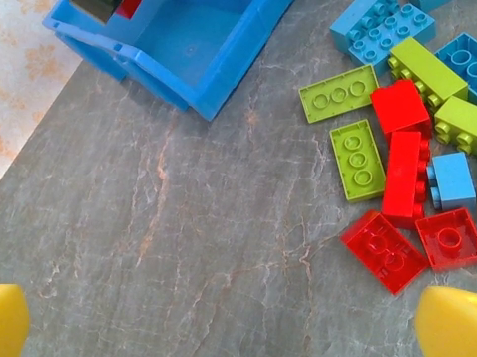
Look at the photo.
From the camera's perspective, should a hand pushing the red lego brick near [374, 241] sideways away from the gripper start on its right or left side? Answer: Left
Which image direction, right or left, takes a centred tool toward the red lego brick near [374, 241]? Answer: Right
